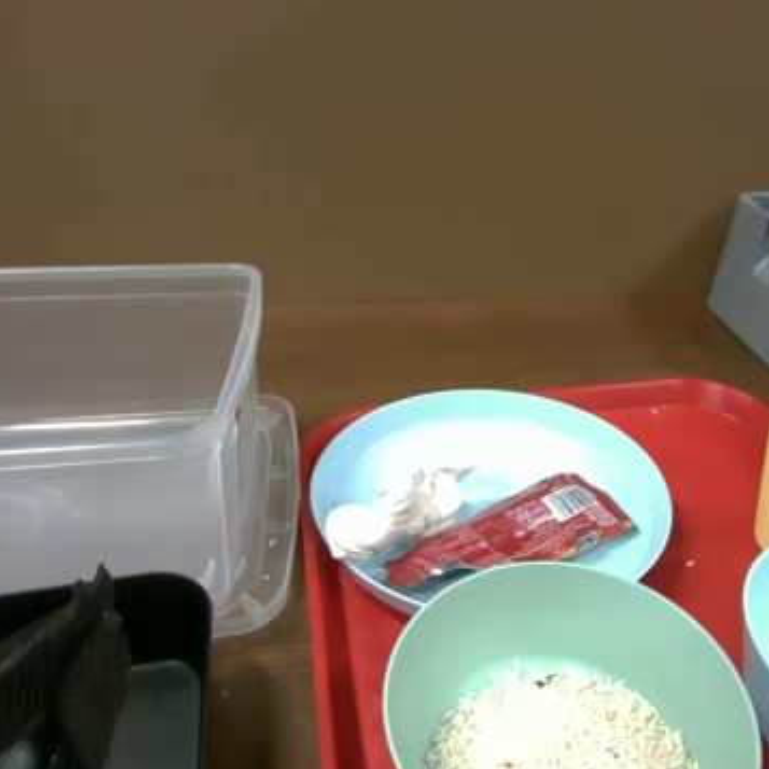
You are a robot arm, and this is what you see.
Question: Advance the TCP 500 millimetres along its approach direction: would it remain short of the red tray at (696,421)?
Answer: no

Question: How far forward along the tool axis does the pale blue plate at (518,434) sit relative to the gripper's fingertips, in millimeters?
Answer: Still 303 millimetres.

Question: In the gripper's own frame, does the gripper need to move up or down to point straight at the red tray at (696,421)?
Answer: In the gripper frame, pointing straight at the red tray at (696,421) requires the gripper to move down.

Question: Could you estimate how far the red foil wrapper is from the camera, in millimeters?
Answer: 349 millimetres from the camera.

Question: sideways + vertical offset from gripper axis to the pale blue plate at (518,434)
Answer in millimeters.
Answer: It's 36 millimetres right and 141 millimetres down in the gripper's frame.

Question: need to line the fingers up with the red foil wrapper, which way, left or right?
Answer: From what I can see, right.

